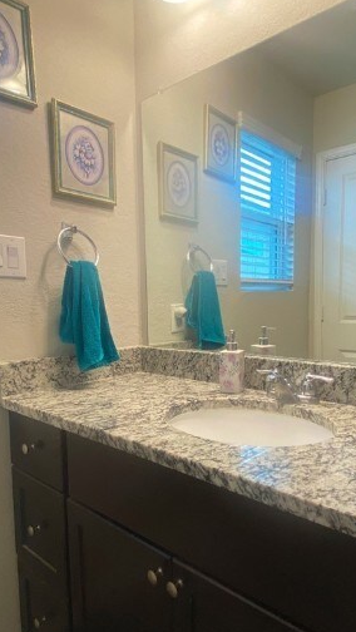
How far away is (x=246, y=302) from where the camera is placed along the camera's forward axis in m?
1.27

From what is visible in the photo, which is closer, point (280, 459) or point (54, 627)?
point (280, 459)

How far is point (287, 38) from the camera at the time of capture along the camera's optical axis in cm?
112

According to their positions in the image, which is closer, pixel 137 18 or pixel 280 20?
pixel 280 20

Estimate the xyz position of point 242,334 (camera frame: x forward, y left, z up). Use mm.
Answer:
(1277, -201, -60)

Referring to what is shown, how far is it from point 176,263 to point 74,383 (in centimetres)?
52

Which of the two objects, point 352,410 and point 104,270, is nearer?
point 352,410

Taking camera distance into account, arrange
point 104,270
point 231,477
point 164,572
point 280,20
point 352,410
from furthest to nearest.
point 104,270 → point 280,20 → point 352,410 → point 164,572 → point 231,477

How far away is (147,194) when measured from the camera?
1.50m

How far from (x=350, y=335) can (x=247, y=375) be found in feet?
1.03

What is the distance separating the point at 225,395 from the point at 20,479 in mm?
616

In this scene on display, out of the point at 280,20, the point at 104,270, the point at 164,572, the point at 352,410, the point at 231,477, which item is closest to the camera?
the point at 231,477

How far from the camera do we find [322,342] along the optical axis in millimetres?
1085

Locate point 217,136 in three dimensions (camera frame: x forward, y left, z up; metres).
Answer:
(1.33, -0.13, 0.55)

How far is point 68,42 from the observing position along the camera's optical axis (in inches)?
52.8

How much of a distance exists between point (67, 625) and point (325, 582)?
0.81m

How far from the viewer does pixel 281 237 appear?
1.19 metres

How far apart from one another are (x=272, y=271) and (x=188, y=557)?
2.62ft

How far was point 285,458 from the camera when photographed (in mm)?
662

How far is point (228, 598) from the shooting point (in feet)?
2.07

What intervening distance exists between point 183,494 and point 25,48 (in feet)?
4.08

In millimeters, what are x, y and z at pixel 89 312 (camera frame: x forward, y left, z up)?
(1246, 257, 4)

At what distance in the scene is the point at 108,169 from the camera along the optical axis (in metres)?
1.43
